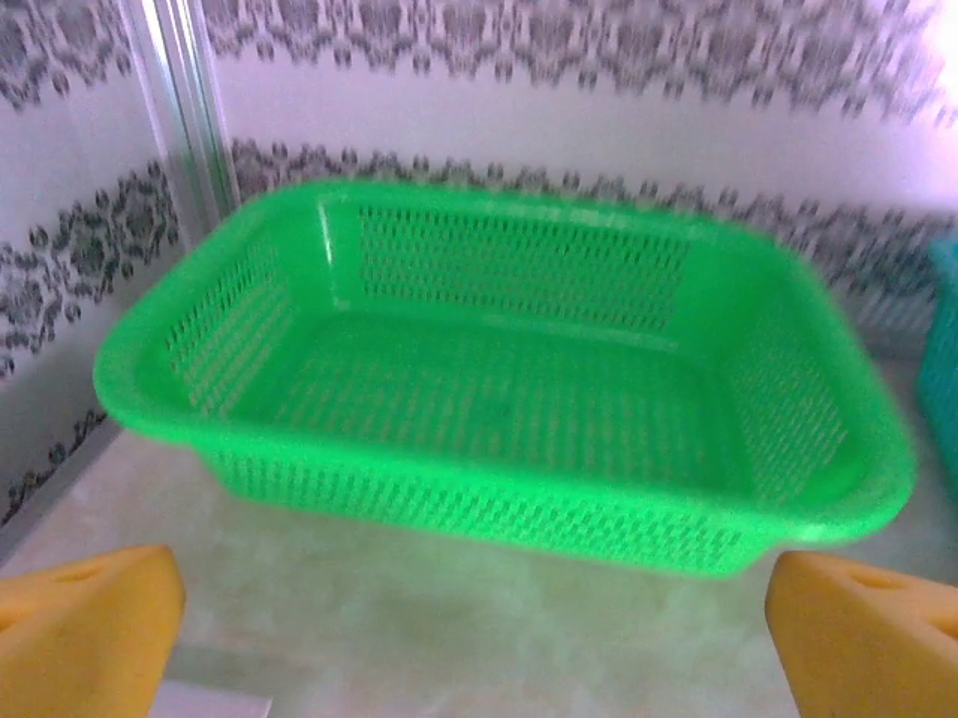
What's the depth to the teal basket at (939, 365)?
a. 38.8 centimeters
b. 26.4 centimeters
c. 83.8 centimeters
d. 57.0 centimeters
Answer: a
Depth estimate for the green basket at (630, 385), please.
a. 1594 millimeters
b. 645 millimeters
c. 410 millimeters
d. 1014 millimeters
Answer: c
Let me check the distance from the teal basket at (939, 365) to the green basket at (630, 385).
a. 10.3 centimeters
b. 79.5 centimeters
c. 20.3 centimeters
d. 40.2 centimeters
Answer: c
